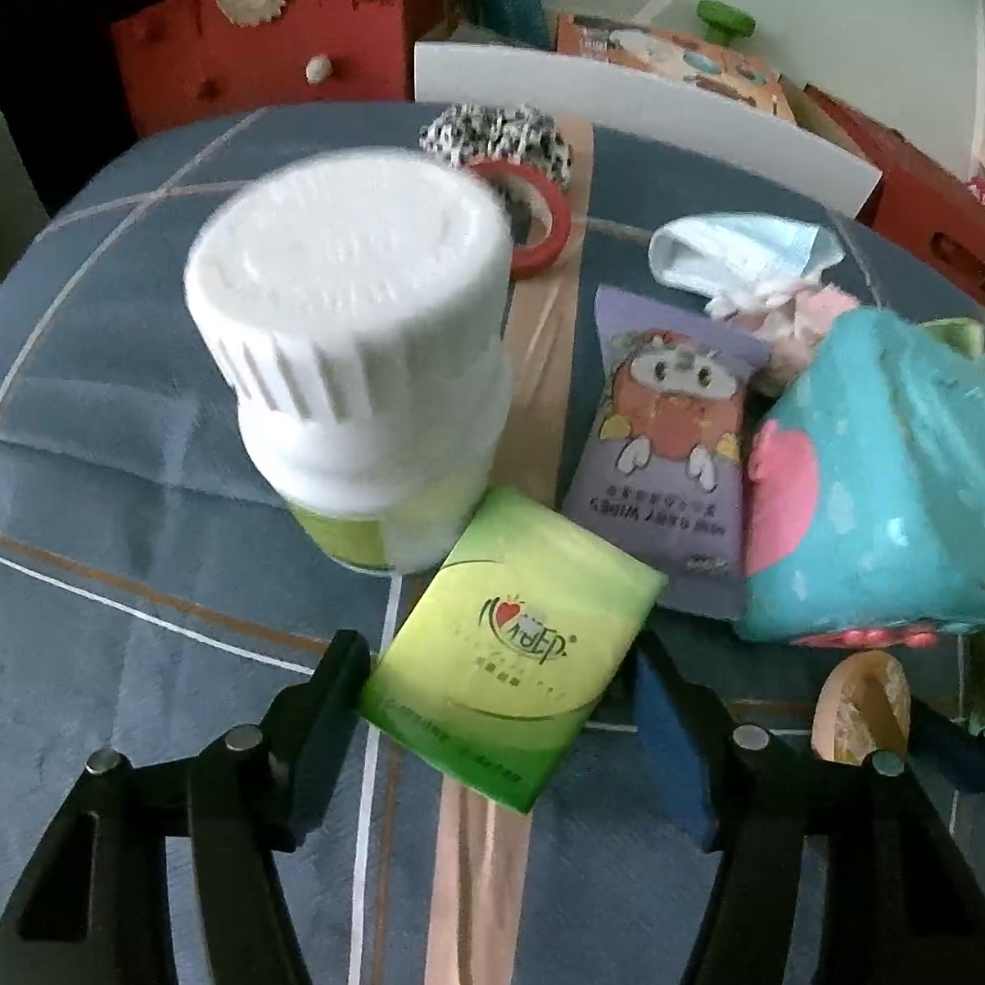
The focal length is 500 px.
**What is the position of the white bottle in cm, measured from the camera along the axes x right, y down, z forward?**
[-1.8, -2.7, 5.7]

**Determine the vector, in cm, from the camera's origin to the red tape roll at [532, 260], with components along x right, y down, z forward.**
[1.6, -9.7, 17.8]

**Compute the position of the green tissue pack relative to the camera in cm. Axis convention: x right, y down, z forward.**
[0.8, 2.3, 10.7]

